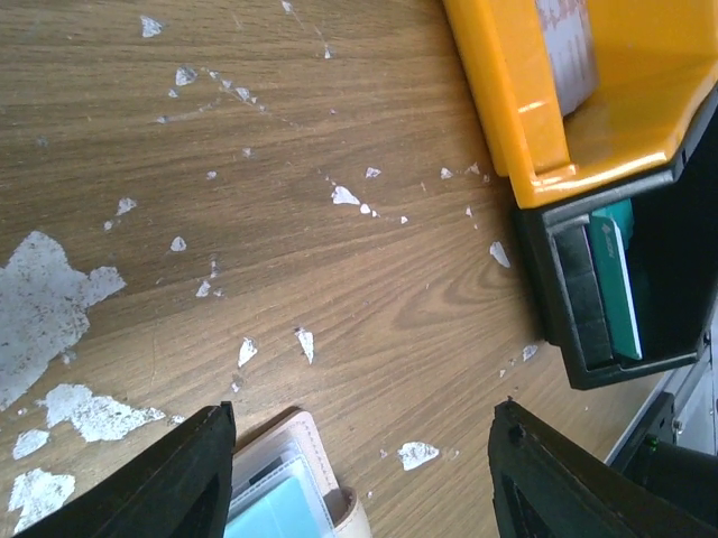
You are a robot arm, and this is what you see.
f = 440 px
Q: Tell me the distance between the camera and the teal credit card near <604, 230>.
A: 21.4 cm
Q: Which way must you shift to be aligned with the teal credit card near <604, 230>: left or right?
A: right
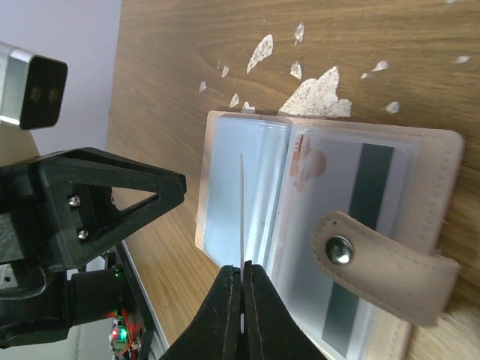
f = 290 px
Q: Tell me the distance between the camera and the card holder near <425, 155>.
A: 9.8 cm
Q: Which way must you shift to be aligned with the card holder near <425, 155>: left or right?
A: right
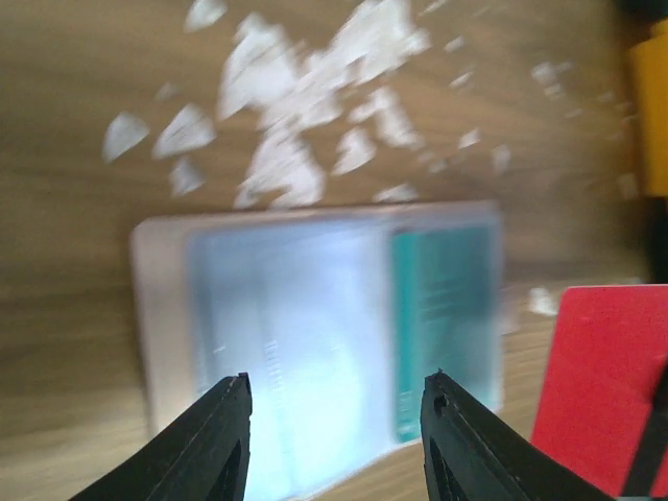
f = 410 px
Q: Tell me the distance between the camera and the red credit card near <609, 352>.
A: 12.2 cm
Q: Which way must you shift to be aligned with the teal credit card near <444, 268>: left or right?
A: right
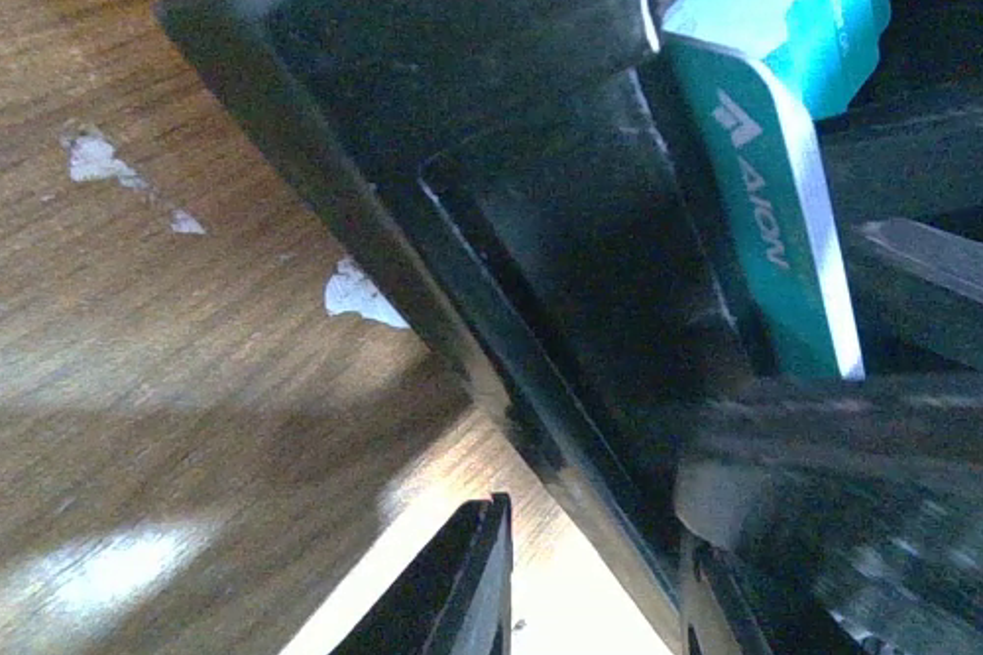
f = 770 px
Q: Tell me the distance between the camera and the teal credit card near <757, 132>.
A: 5.5 cm
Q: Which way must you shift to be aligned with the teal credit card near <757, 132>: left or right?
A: right
